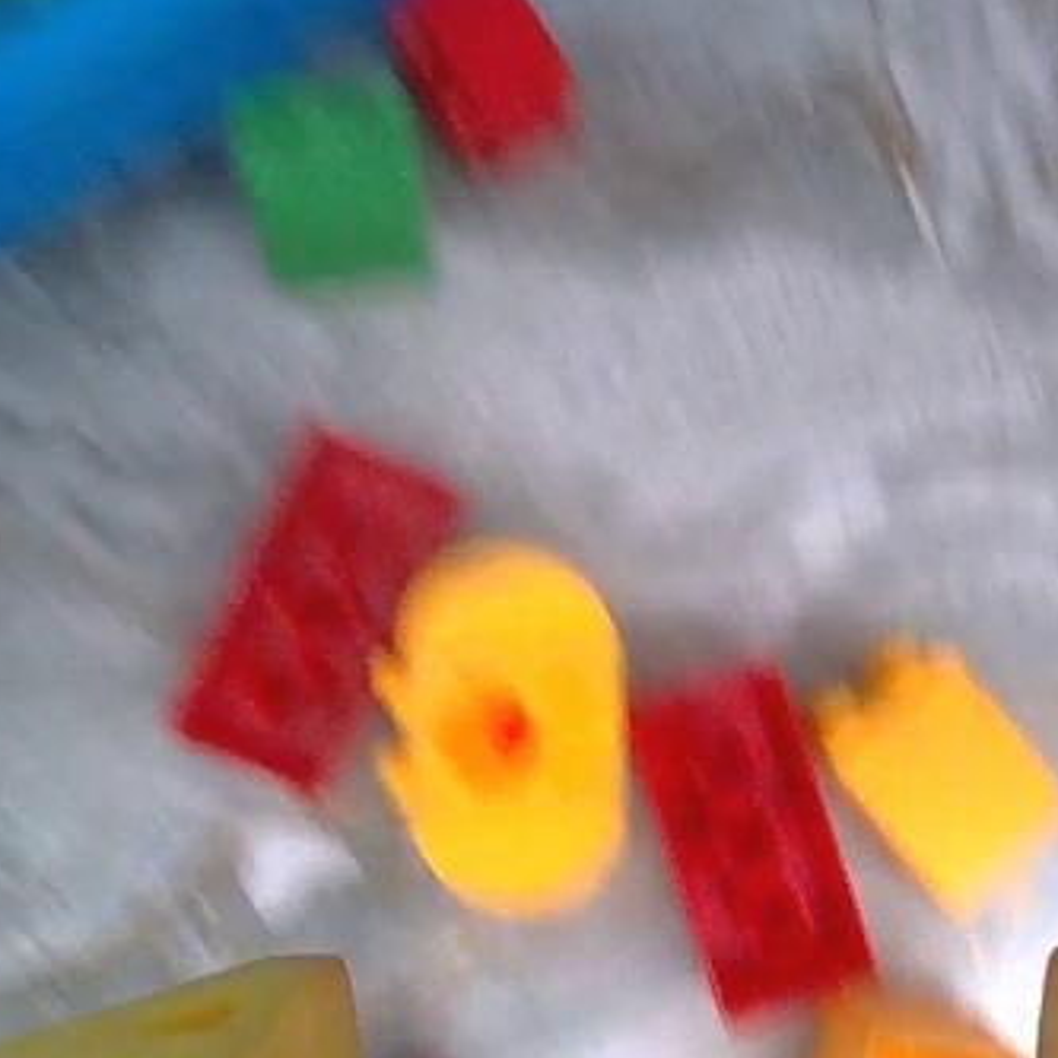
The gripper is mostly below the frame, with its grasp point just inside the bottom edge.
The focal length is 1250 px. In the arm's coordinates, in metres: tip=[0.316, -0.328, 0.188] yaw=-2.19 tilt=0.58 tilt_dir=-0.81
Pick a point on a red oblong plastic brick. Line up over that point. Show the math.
Red oblong plastic brick: pixel (719, 751)
Where the gripper would land: (605, 839)
Error right in the picture ≈ 0.023 m
Error up in the picture ≈ 0.016 m
Picture right, in the arm's axes = (cos(yaw), sin(yaw)) = (cos(-2.19), sin(-2.19)) = (-0.580, -0.814)
Picture up, in the arm's axes = (-sin(yaw), cos(yaw)) = (0.814, -0.580)
Move = error right × picture right + error up × picture up = 0.023 × (-0.580, -0.814) + 0.016 × (0.814, -0.580) = (0.000, -0.028) m
New position = tip + move = (0.316, -0.328) + (0.000, -0.028) = (0.316, -0.356) m
Distance to move = √(0.000² + (-0.028)²) = 0.028 m
Lined up already (within 0.02 m)? 0.028 ≥ 0.02, so no
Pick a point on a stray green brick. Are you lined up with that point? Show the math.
Stray green brick: pixel (325, 147)
Where the gripper would land: (605, 839)
Error right in the picture ≈ -0.053 m
Error up in the picture ≈ 0.127 m
Picture right, in the arm's axes = (cos(yaw), sin(yaw)) = (cos(-2.19), sin(-2.19)) = (-0.580, -0.814)
Picture up, in the arm's axes = (-sin(yaw), cos(yaw)) = (0.814, -0.580)
Move = error right × picture right + error up × picture up = -0.053 × (-0.580, -0.814) + 0.127 × (0.814, -0.580) = (0.134, -0.031) m
New position = tip + move = (0.316, -0.328) + (0.134, -0.031) = (0.450, -0.359) m
Distance to move = √(0.134² + (-0.031)²) = 0.138 m
Lined up (within 0.02 m)? 0.138 ≥ 0.02, so no
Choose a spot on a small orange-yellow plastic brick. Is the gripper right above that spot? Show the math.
Small orange-yellow plastic brick: pixel (926, 751)
Where the gripper would land: (605, 839)
Error right in the picture ≈ 0.060 m
Error up in the picture ≈ 0.016 m
Picture right, in the arm's axes = (cos(yaw), sin(yaw)) = (cos(-2.19), sin(-2.19)) = (-0.580, -0.814)
Picture up, in the arm's axes = (-sin(yaw), cos(yaw)) = (0.814, -0.580)
Move = error right × picture right + error up × picture up = 0.060 × (-0.580, -0.814) + 0.016 × (0.814, -0.580) = (-0.022, -0.058) m
New position = tip + move = (0.316, -0.328) + (-0.022, -0.058) = (0.294, -0.386) m
Distance to move = √((-0.022)² + (-0.058)²) = 0.062 m
Lined up (within 0.02 m)? 0.062 ≥ 0.02, so no
